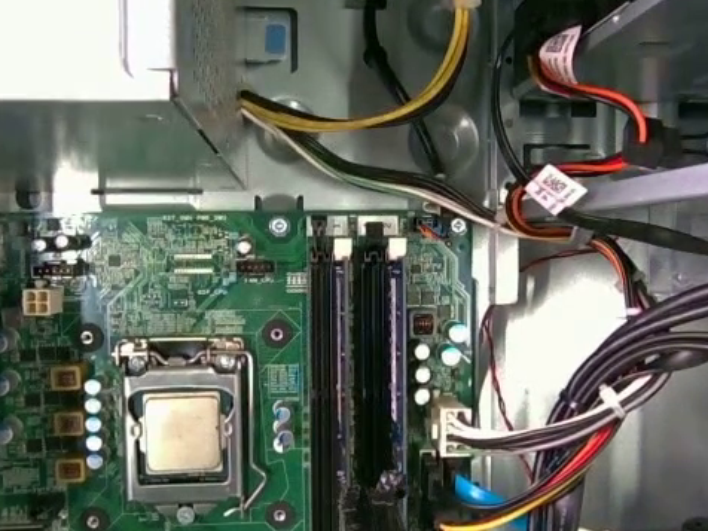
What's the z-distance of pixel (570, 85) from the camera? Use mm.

187

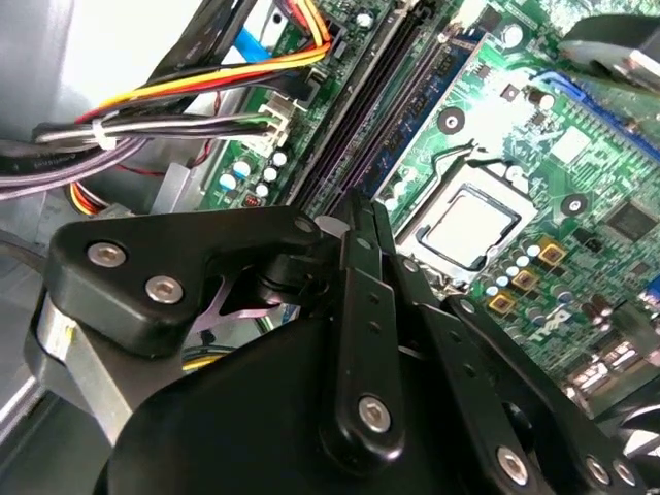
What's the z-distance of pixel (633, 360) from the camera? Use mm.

228

